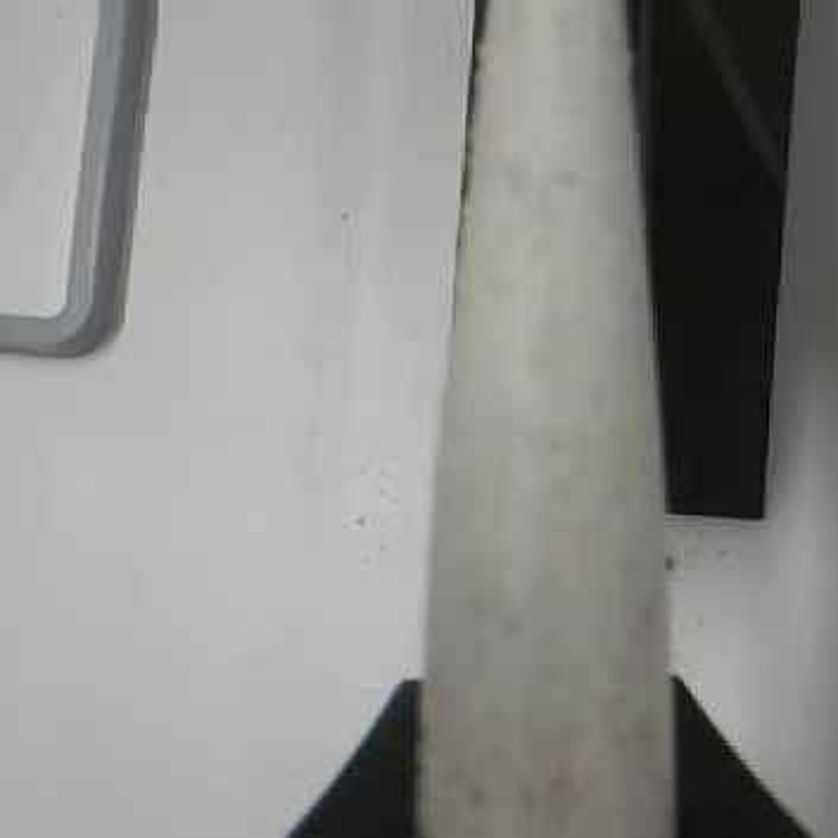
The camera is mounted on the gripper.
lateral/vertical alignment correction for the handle 0.1 centimetres to the left and 4.1 centimetres up
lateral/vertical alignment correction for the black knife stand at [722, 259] 4.6 centimetres to the right and 1.6 centimetres up
